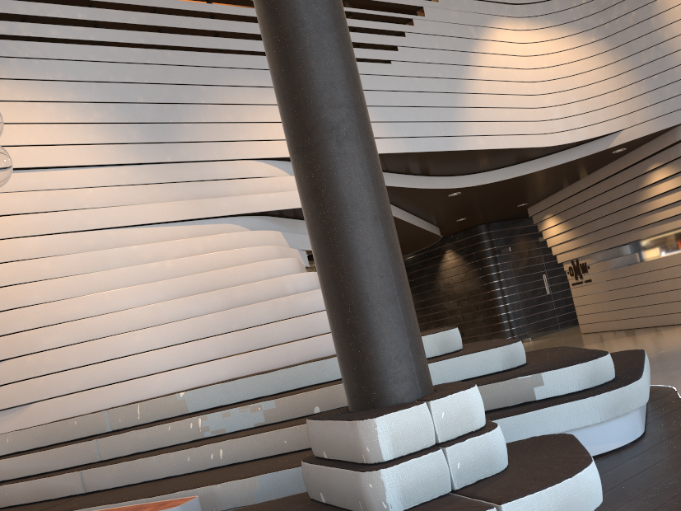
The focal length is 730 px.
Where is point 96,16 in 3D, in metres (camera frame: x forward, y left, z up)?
(6.47, 2.09, 2.04)

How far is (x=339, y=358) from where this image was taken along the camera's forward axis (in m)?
3.06

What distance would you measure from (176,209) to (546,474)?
14.9 feet

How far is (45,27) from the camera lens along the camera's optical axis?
6.17m

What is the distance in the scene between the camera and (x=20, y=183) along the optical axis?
5.76 meters

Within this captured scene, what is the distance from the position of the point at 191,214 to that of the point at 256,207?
67 centimetres

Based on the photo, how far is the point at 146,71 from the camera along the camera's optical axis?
663 centimetres

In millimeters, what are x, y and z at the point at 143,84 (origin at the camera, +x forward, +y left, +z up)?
(6580, 1731, 1491)

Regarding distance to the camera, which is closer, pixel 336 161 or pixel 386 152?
pixel 336 161

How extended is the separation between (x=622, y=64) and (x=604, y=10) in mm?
789

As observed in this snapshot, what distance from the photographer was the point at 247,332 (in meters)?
5.53

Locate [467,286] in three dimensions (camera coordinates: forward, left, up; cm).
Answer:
(1626, -284, -70)

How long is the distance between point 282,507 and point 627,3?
9063 mm

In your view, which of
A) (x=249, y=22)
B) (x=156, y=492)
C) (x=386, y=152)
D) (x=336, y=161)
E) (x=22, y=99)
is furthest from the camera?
(x=386, y=152)

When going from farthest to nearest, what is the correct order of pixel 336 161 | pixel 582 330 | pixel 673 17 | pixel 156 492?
1. pixel 582 330
2. pixel 673 17
3. pixel 156 492
4. pixel 336 161

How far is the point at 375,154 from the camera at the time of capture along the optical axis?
124 inches

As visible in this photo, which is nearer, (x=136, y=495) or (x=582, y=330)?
(x=136, y=495)

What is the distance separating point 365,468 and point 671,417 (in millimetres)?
3014

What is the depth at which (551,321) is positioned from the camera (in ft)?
49.3

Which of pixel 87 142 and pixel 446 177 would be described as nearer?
pixel 87 142

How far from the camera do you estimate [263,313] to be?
5.64 metres

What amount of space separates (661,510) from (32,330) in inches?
176

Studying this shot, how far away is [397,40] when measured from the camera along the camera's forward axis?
8.67 m
